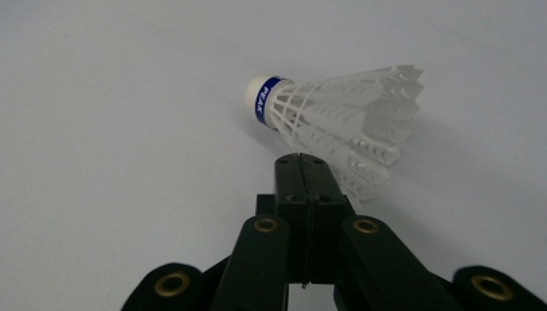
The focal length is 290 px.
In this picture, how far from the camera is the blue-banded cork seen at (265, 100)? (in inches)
5.6in
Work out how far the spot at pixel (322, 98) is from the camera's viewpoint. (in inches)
4.2in
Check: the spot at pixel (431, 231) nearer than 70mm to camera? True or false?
False
